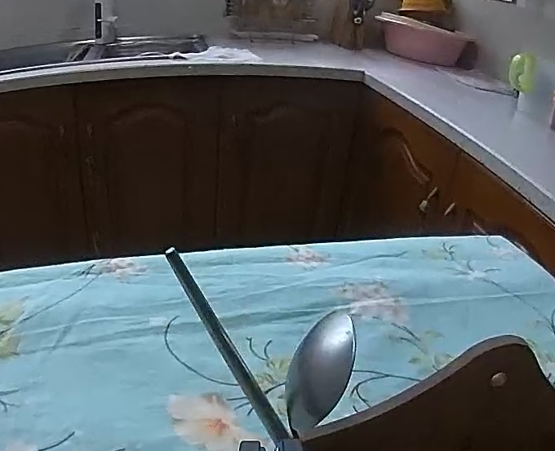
Pixel (170, 231) sits 1.41 meters from the camera.
From where the picture was taken, pixel (463, 85) is about 1.35 meters away.
Pixel (534, 158) lies at roughly 0.82 meters from the camera.
From the viewpoint of this photo, pixel (266, 255) is 0.54 meters away.
Going straight from pixel (266, 255) to pixel (170, 231) covers 0.91 meters.
The camera sees pixel (392, 68) at a depth of 1.42 meters.
From the lens, pixel (428, 42) is about 1.57 meters away.
